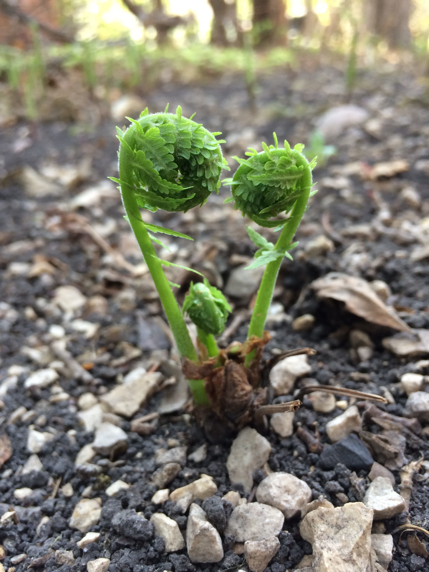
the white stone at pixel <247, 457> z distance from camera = 21.3 cm
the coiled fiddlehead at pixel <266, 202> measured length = 6.3 cm
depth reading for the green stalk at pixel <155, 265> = 19.9 cm
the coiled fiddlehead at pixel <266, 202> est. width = 2.1 cm
